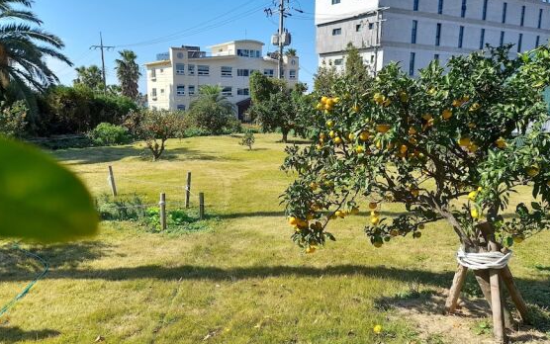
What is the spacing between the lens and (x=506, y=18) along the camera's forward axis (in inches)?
1817

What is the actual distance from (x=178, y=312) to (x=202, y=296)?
45 cm

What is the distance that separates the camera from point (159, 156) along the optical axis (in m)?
17.4

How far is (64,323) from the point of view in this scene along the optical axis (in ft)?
14.3

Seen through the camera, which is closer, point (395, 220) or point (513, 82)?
point (513, 82)

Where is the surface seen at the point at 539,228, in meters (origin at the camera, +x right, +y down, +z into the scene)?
(2.34, 0.50, 3.84)

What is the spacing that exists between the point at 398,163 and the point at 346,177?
0.61m

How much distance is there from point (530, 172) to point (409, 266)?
10.4 ft

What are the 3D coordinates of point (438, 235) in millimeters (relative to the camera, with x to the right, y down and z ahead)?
(2911, 1137, 7679)

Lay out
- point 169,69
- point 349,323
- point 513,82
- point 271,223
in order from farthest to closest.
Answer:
point 169,69 → point 271,223 → point 349,323 → point 513,82

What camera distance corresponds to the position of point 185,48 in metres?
47.0

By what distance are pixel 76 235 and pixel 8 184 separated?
5 cm

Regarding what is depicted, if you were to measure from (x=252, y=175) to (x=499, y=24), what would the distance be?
4312cm

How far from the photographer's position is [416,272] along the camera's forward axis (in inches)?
234

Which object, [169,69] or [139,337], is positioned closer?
[139,337]

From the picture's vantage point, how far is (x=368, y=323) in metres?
4.47

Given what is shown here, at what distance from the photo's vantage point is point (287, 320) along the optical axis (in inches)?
177

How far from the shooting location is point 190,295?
5.06m

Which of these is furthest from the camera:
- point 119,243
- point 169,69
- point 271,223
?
point 169,69

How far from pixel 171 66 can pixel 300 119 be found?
149 feet

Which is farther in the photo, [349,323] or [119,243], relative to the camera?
[119,243]

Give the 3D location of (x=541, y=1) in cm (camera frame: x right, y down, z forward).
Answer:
(2923, -1872, 4801)

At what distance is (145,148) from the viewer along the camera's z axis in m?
19.4
